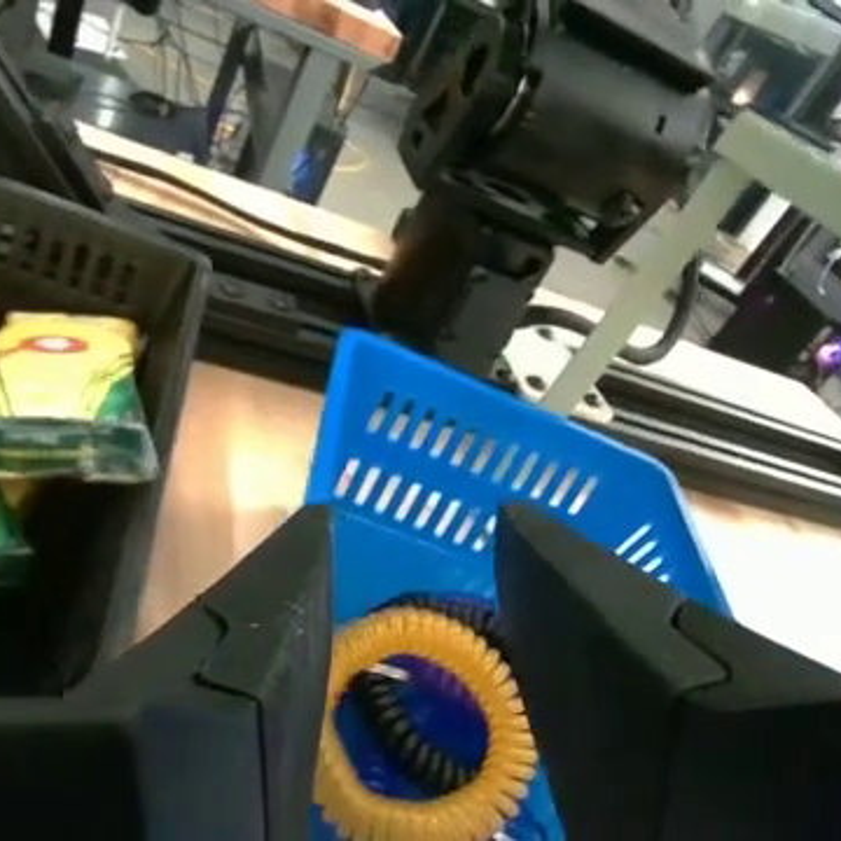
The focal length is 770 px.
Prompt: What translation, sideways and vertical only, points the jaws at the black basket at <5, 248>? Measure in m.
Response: 0.110 to the left; 0.025 up

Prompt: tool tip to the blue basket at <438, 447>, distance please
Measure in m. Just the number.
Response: 0.121

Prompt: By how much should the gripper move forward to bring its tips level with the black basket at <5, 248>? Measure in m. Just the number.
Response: 0.121

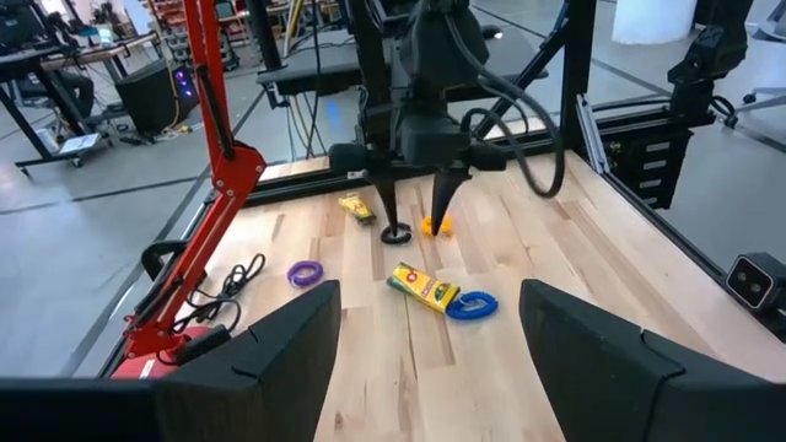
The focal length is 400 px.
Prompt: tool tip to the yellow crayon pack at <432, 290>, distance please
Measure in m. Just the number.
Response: 0.393

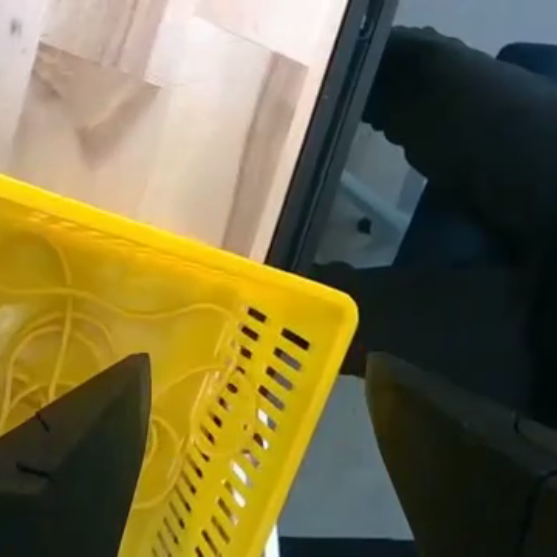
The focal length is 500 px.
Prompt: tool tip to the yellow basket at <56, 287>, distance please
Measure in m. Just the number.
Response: 0.089

